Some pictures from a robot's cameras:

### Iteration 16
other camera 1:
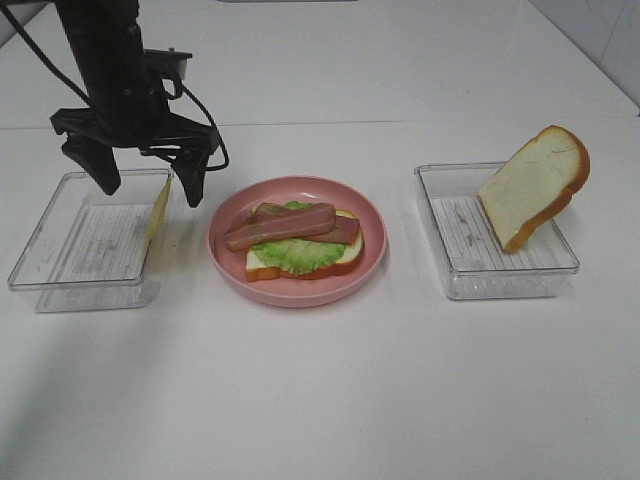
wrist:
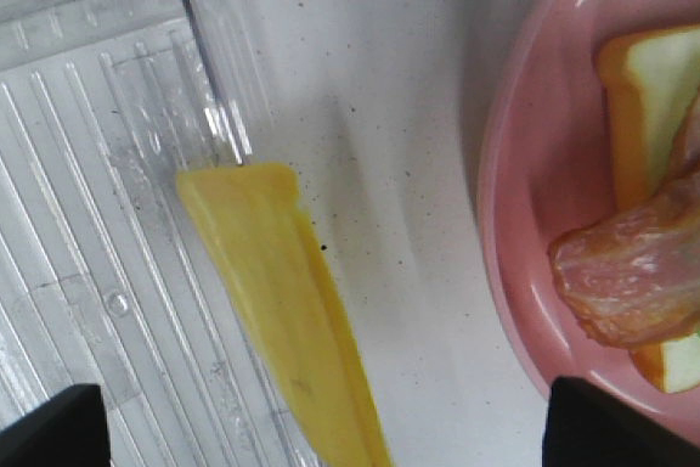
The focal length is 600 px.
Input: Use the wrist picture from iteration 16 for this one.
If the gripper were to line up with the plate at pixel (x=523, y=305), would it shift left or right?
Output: Right

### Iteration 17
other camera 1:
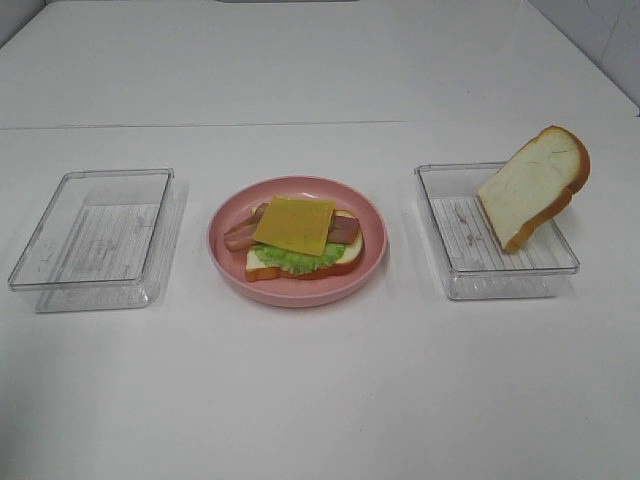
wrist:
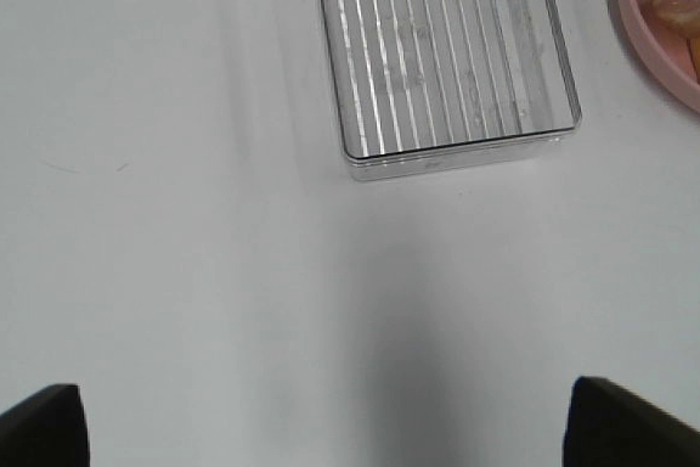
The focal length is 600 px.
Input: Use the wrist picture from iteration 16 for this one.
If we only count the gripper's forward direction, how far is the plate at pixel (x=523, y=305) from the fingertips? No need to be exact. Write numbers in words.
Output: Seven centimetres
